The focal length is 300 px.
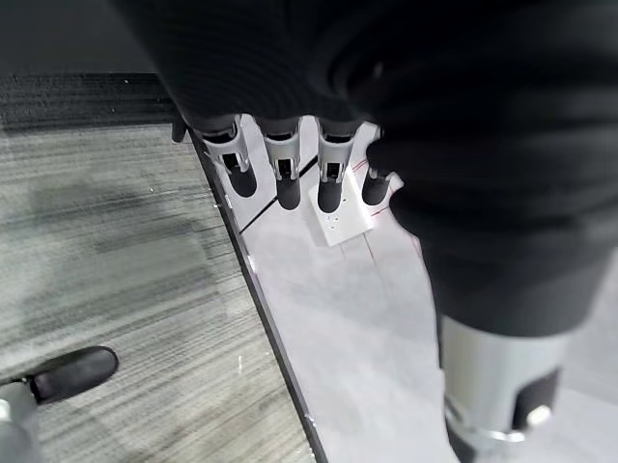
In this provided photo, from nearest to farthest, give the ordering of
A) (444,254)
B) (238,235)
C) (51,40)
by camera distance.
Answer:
(444,254)
(51,40)
(238,235)

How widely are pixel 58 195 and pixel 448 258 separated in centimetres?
68.3

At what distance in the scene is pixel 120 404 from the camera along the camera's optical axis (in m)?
0.518

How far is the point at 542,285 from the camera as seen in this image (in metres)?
0.063

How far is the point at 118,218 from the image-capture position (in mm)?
574

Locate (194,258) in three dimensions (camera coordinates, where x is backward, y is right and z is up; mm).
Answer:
(-618, -248, -18)

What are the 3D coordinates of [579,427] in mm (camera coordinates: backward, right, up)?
(-255, 224, -152)

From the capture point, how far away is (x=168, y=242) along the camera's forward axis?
0.603m

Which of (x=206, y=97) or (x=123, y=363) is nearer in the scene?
(x=206, y=97)

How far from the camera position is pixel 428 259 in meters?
0.079

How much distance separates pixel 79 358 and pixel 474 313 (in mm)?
630

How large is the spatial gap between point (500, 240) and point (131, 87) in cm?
78.3

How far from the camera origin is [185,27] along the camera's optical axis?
0.199 ft

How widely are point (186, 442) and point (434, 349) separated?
0.479 meters

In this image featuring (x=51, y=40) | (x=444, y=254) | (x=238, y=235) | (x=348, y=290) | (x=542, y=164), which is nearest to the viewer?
(x=542, y=164)

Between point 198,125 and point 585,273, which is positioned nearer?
point 585,273

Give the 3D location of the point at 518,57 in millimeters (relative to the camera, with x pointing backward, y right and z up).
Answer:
(-46, 31, 29)

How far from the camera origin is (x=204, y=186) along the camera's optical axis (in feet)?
2.153

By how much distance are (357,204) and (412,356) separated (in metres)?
0.205

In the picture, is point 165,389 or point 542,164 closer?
point 542,164

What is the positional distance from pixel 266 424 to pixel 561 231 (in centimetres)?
67.3

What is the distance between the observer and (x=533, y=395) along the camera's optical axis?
79 millimetres

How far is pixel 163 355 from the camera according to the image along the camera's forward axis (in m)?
0.560
